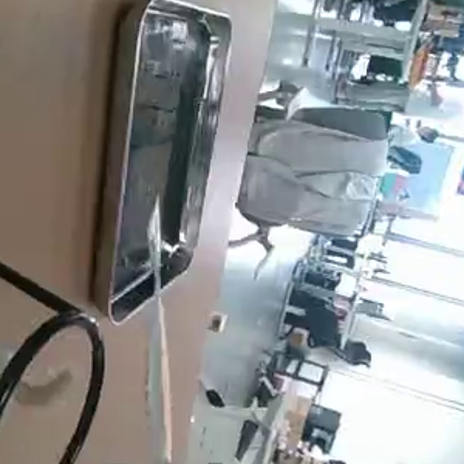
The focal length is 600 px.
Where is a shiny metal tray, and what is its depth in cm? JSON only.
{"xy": [169, 76], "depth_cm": 52.3}
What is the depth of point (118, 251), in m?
0.52
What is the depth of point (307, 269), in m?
7.10
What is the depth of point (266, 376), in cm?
662.3
